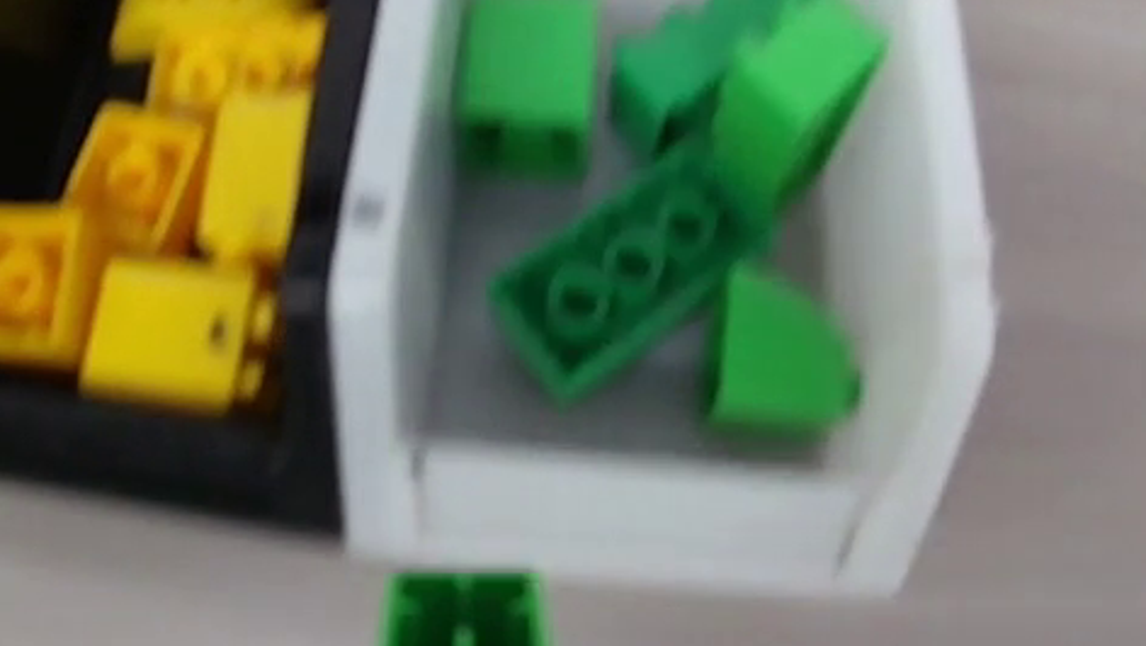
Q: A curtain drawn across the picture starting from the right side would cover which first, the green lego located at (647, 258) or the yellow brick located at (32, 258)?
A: the green lego
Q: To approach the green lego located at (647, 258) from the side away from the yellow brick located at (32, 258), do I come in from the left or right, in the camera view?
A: right
